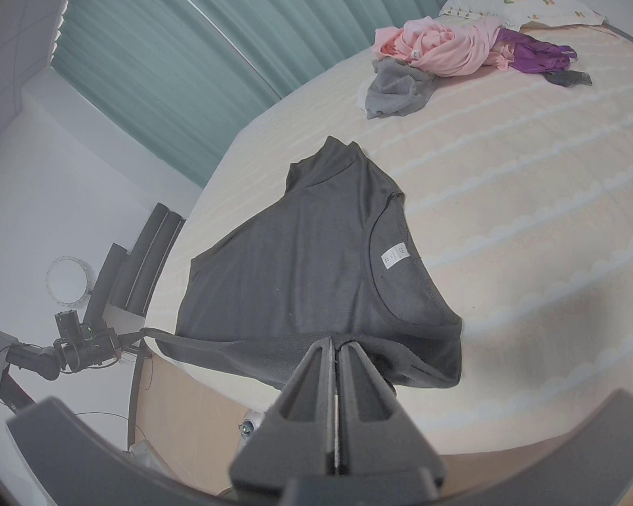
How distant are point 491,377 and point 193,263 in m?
0.714

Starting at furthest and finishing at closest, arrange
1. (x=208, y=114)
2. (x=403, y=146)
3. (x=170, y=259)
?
1. (x=208, y=114)
2. (x=170, y=259)
3. (x=403, y=146)

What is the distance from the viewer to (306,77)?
46.54 inches

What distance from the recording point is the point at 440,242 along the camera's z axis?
203 millimetres

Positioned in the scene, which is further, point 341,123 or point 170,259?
point 170,259

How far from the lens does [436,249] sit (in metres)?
0.202

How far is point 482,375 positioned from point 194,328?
518 mm

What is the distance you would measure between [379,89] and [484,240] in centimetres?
35.9

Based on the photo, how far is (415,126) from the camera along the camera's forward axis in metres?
0.295

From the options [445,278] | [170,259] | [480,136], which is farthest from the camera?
[170,259]

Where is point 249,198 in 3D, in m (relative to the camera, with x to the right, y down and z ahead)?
(-0.192, -0.152, 0.558)

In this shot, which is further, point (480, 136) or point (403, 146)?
point (403, 146)

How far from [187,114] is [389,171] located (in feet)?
7.059

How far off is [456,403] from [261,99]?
1925mm

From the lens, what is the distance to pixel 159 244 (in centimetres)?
189.9

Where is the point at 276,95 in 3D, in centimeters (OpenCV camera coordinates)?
(-33.4, -122.5, 132.9)

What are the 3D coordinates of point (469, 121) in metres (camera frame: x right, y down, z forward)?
(0.239, -0.205, 0.233)

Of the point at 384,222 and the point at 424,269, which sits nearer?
the point at 424,269

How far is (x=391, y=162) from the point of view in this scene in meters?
0.295

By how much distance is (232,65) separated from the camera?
1.124 m

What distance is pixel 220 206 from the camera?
70.1 centimetres

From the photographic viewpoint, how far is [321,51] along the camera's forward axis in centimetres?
100.1

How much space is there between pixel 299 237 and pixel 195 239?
0.576 m
